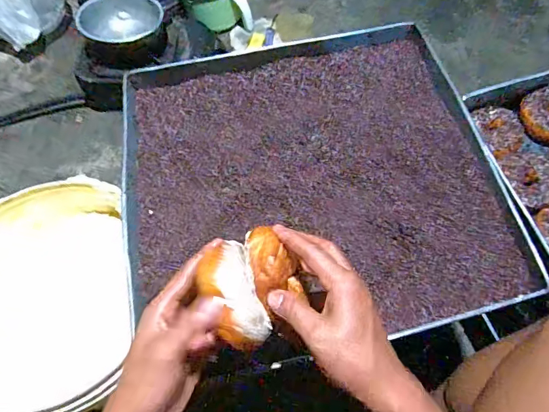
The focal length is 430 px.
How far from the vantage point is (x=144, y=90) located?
659 mm

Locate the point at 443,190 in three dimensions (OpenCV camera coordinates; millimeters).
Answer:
(236, -22, 573)

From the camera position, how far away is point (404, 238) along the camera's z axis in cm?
55.4

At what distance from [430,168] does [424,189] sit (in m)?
0.035

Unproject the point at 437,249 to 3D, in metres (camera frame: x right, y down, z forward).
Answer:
(0.211, 0.055, 0.537)

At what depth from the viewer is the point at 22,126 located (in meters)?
1.197

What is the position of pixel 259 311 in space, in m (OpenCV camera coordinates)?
(-0.011, 0.087, 0.363)

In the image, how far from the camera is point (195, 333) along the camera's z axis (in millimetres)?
346

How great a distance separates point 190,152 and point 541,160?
529 mm

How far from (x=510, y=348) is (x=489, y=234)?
0.146 meters

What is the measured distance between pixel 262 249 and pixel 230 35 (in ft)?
3.605

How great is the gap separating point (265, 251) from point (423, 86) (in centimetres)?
43.3

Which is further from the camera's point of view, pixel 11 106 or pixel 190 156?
pixel 11 106

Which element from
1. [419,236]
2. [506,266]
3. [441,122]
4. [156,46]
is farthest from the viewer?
[156,46]

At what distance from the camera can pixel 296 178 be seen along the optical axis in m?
0.591

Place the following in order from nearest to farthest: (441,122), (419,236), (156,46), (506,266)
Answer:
(506,266), (419,236), (441,122), (156,46)

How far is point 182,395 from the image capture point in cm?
38.2

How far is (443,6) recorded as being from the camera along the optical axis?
1560 millimetres

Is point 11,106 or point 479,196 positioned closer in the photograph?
point 479,196

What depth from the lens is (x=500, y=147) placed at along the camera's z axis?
62.4 centimetres

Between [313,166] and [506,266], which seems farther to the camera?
[313,166]

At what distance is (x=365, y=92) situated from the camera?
65.9 centimetres

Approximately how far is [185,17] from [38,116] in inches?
18.77
